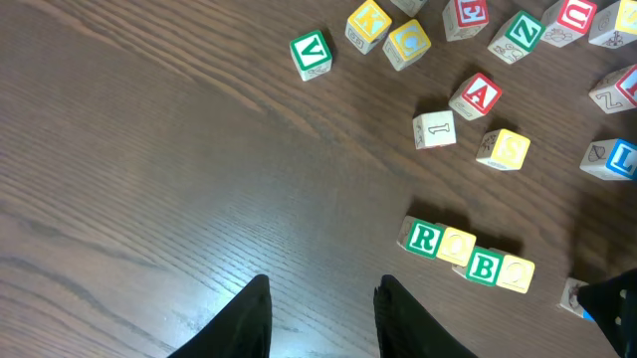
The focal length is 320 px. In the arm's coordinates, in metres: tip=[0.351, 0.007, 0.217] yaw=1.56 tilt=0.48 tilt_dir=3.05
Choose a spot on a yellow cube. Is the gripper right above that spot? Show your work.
Yellow cube: pixel (505, 145)
Spot straight below the gripper: (310, 218)
Offset right in the picture ≈ 0.175 m
Offset up in the picture ≈ 0.070 m
Picture right, in the arm's axes = (cos(yaw), sin(yaw)) = (cos(1.56), sin(1.56)) = (0.011, 1.000)
Picture up, in the arm's axes = (-sin(yaw), cos(yaw)) = (-1.000, 0.011)
Move = offset right * picture right + offset up * picture up = 0.175 * (0.011, 1.000) + 0.070 * (-1.000, 0.011) = (-0.068, 0.176) m
Target = tip + move = (0.351, 0.007) + (-0.068, 0.176) = (0.283, 0.183) m
Distance to move = sqrt((-0.068)^2 + 0.176^2) = 0.189 m
Lined up (within 0.02 m)? 0.189 >= 0.02, so no
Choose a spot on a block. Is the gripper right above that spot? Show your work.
Block: pixel (521, 33)
Spot straight below the gripper: (310, 218)
Offset right in the picture ≈ 0.190 m
Offset up in the picture ≈ 0.173 m
Picture right, in the arm's axes = (cos(yaw), sin(yaw)) = (cos(1.56), sin(1.56)) = (0.011, 1.000)
Picture up, in the arm's axes = (-sin(yaw), cos(yaw)) = (-1.000, 0.011)
Move = offset right * picture right + offset up * picture up = 0.190 * (0.011, 1.000) + 0.173 * (-1.000, 0.011) = (-0.171, 0.192) m
Target = tip + move = (0.351, 0.007) + (-0.171, 0.192) = (0.180, 0.199) m
Distance to move = sqrt((-0.171)^2 + 0.192^2) = 0.257 m
Lined up (within 0.02 m)? 0.257 >= 0.02, so no
